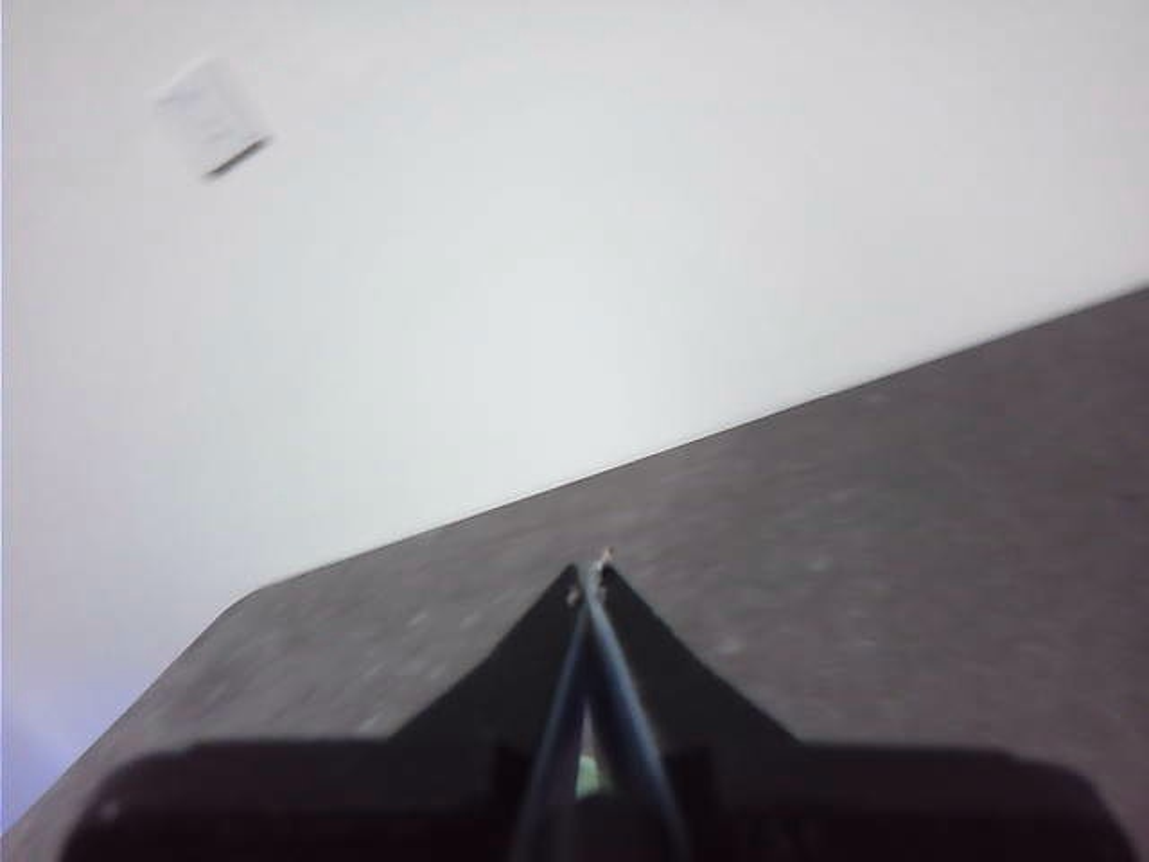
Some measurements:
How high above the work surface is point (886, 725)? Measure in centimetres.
It's 0.0 centimeters up.
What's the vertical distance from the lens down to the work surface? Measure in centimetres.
The camera is at 33.1 centimeters.
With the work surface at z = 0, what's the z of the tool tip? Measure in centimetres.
I'd estimate 26.7 centimeters.
